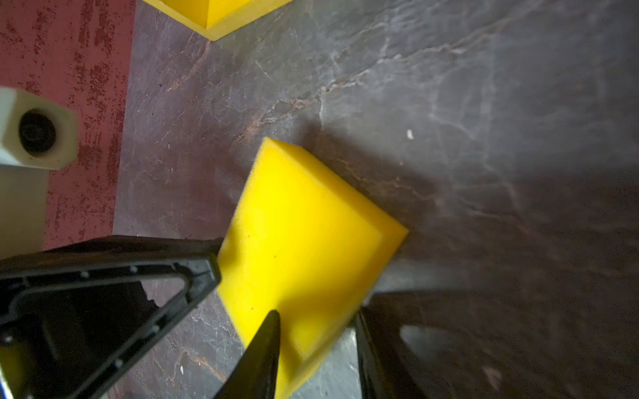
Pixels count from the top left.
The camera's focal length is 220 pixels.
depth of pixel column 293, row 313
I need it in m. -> I'd estimate 0.088 meters.
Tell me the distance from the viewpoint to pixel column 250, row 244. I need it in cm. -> About 10.8 centimeters.
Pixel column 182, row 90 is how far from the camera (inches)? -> I'd say 9.3 inches.
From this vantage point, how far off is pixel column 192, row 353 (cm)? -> Looks like 19.6 centimeters.
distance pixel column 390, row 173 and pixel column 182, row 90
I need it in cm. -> ~24.2 centimeters
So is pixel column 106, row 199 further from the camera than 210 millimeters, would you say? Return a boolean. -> true
